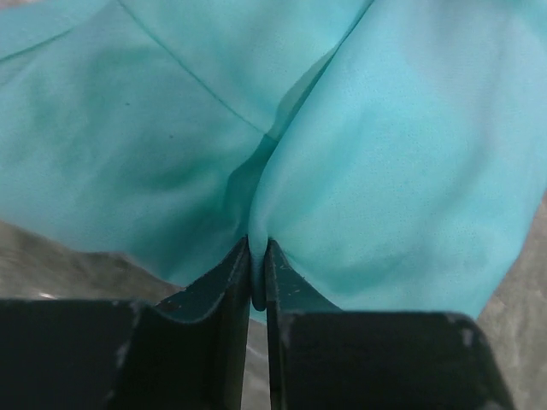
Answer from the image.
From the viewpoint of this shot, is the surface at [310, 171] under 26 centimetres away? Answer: yes
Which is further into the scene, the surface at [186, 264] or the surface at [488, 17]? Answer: surface at [488, 17]
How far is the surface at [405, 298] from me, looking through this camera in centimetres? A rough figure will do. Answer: 17
